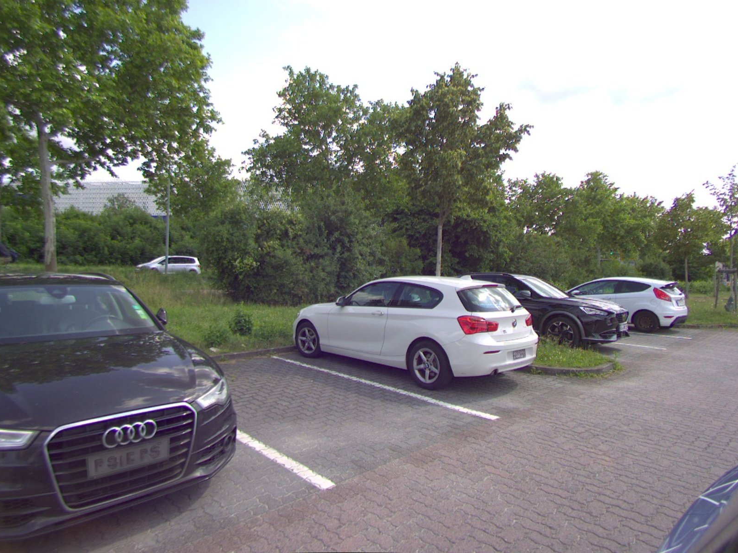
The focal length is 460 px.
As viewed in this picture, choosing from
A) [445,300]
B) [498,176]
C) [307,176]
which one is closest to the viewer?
[445,300]

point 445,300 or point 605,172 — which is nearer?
point 445,300

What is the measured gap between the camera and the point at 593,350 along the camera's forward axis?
27.2ft

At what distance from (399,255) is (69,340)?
55.4ft

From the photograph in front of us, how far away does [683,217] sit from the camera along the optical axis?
25.9 meters

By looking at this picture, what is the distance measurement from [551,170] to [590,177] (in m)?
12.2

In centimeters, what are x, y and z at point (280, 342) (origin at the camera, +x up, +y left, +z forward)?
(-119, 167, 855)

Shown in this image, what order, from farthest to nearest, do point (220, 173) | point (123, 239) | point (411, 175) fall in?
point (123, 239) → point (220, 173) → point (411, 175)

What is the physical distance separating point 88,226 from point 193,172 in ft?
56.1

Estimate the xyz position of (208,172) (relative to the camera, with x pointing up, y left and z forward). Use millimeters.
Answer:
(8673, 13914, 38898)

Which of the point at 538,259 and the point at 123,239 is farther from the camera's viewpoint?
the point at 123,239

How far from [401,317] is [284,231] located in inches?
377

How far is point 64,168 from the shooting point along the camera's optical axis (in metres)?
20.1

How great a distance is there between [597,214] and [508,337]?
184ft

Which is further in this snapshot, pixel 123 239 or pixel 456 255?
pixel 123 239

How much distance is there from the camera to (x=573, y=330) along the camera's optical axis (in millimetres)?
9253

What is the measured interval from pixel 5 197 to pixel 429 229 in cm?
2911

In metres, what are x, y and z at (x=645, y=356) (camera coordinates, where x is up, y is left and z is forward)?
(-1.45, -5.19, 8.90)

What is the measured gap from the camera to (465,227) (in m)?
21.3

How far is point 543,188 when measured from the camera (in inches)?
1979

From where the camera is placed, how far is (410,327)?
627cm

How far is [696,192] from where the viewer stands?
26.2m

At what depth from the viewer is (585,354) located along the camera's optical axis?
802 centimetres
